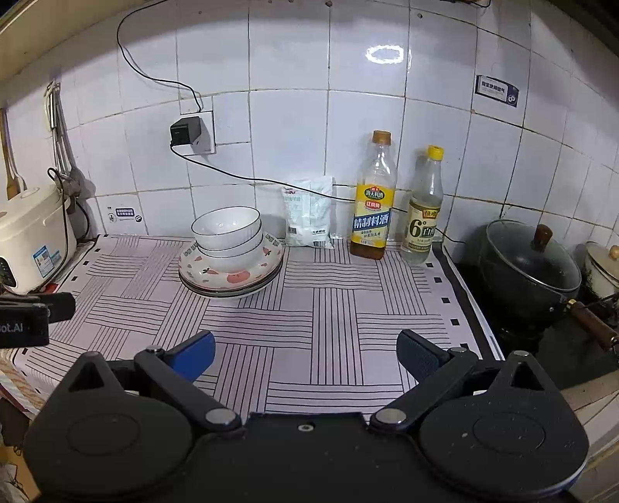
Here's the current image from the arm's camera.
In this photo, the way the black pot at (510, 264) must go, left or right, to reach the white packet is left.
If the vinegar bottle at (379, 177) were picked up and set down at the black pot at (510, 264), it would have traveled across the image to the right.
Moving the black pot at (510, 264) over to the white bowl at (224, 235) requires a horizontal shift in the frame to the left.
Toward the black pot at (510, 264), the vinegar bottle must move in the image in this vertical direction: down.
